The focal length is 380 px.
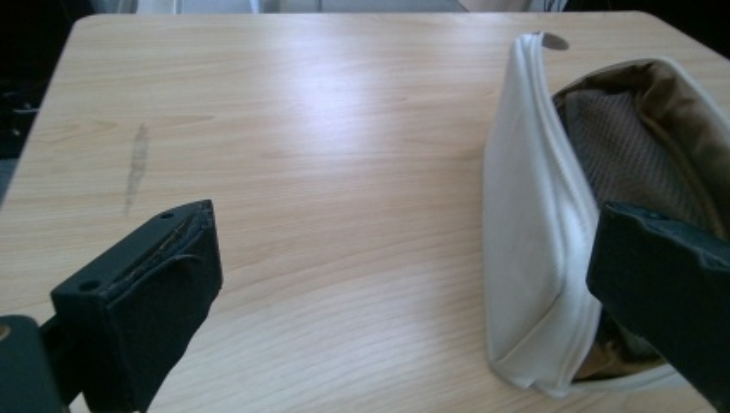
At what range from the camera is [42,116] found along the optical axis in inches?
11.07

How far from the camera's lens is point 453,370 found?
199mm

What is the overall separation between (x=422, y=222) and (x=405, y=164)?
0.059 meters

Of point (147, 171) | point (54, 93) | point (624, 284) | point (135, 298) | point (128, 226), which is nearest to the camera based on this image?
point (135, 298)

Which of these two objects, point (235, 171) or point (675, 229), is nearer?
point (675, 229)

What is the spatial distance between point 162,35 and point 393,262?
1.113 ft

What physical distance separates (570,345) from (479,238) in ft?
0.381

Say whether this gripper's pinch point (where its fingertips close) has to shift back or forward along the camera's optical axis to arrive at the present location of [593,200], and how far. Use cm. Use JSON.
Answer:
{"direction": "forward", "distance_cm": 3.1}

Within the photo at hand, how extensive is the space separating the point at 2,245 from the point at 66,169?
62 mm

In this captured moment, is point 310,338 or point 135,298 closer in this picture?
point 135,298

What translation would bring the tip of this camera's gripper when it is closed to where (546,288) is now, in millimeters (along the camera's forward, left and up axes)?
(29, -59, -29)

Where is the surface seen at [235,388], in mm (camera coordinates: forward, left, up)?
(180, 63, -88)

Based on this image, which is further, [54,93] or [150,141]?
[54,93]

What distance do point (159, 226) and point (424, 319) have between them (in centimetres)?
17.1

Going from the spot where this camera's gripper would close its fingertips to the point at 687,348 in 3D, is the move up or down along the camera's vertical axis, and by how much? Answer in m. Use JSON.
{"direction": "down", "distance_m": 0.024}

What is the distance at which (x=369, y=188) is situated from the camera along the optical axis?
276 mm

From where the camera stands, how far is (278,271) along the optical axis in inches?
8.76

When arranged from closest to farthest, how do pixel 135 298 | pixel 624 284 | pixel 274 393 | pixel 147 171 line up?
pixel 135 298 < pixel 624 284 < pixel 274 393 < pixel 147 171

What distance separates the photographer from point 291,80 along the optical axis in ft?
1.164

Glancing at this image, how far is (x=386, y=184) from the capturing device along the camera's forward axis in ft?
0.918

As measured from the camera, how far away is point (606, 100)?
24.7 centimetres

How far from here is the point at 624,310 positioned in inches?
3.24

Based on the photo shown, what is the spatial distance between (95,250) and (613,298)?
0.252m

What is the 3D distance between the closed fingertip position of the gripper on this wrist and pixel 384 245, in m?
0.135

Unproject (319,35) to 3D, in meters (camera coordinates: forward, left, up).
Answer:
(0.418, 0.052, 0.193)

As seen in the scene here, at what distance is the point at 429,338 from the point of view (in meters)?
0.208

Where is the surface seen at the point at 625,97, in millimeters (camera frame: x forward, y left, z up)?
(243, -171, 72)
